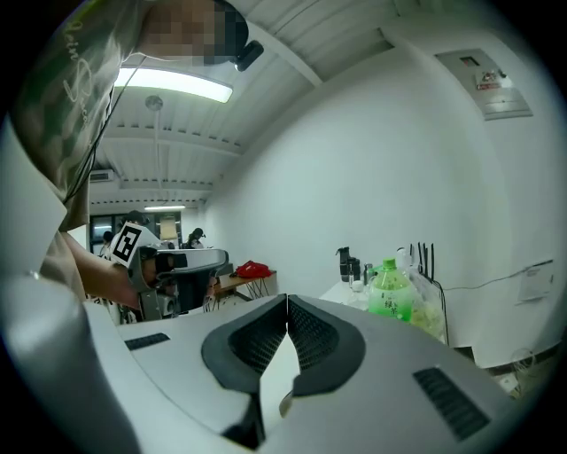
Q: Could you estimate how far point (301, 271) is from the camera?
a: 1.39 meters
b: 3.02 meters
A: a
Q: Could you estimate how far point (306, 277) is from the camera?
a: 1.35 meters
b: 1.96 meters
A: a
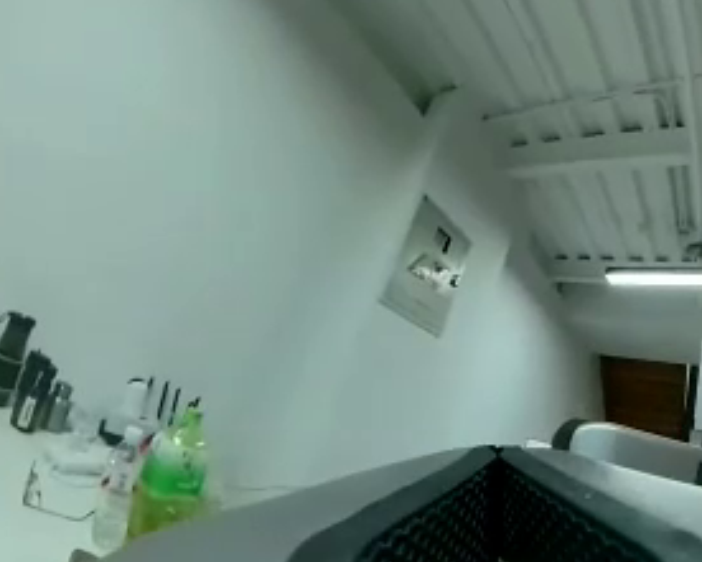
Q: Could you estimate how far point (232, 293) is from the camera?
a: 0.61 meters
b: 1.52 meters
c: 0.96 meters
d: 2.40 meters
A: b
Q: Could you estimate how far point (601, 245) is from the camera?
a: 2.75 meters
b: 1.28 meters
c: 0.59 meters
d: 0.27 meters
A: a
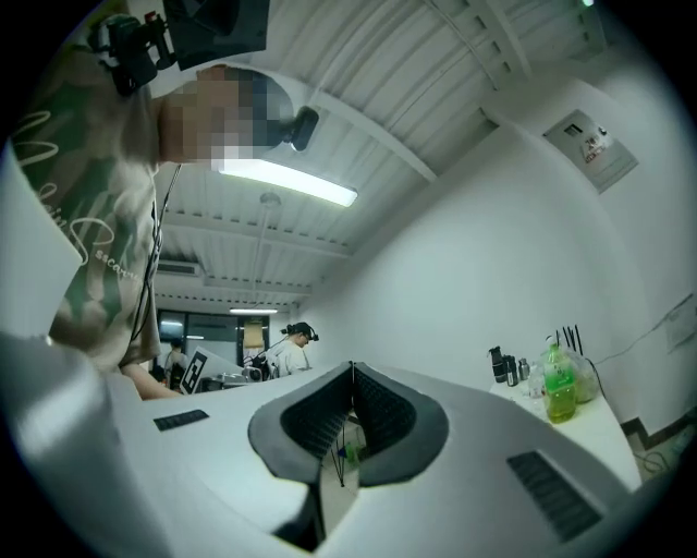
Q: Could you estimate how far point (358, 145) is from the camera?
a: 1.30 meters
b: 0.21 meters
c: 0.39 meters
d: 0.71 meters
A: a
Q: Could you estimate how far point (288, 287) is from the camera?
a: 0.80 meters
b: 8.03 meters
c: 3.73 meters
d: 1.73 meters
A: c
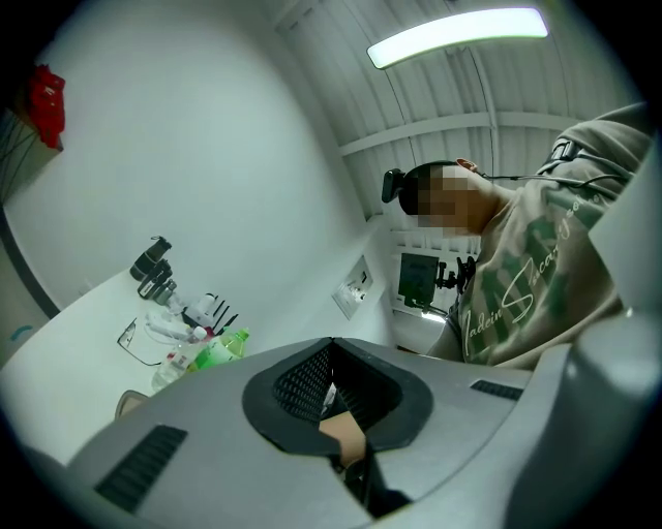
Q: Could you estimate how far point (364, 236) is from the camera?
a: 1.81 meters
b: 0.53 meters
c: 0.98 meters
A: a
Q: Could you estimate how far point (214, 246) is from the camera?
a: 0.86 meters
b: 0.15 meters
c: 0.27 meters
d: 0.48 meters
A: a
